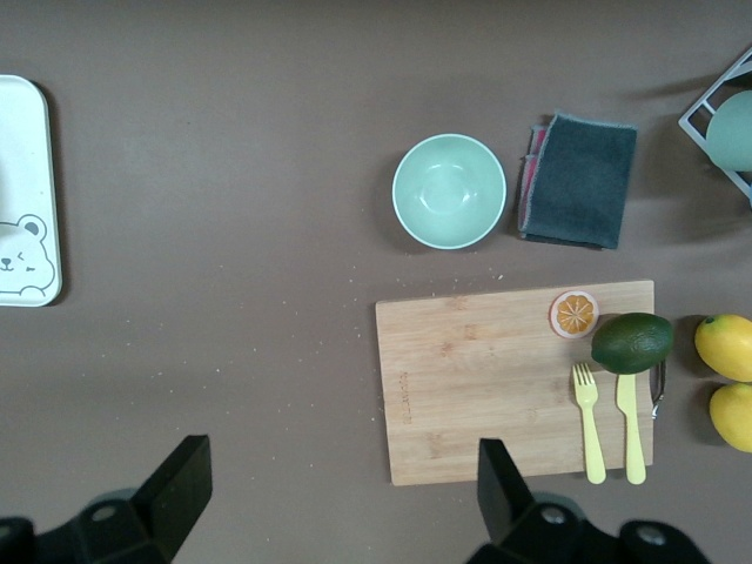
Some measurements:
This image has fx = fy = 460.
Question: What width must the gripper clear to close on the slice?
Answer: ~0.056 m

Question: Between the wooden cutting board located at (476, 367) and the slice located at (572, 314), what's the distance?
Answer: ~0.128 m

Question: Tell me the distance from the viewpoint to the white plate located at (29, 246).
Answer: ~0.546 m

